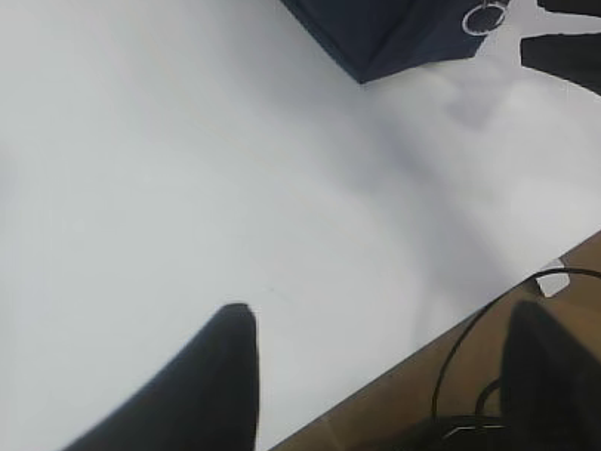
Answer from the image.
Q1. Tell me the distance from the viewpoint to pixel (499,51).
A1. 51.9 cm

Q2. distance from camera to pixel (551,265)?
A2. 47.2 cm

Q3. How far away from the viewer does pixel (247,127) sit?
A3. 46.7 cm

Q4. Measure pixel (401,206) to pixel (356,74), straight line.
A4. 9.1 cm

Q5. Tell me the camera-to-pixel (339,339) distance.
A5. 43.0 cm

